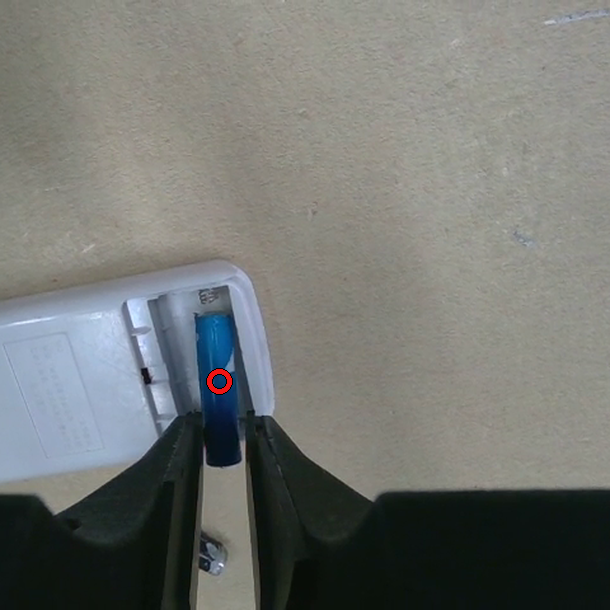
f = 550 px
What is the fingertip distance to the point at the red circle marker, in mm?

10 mm

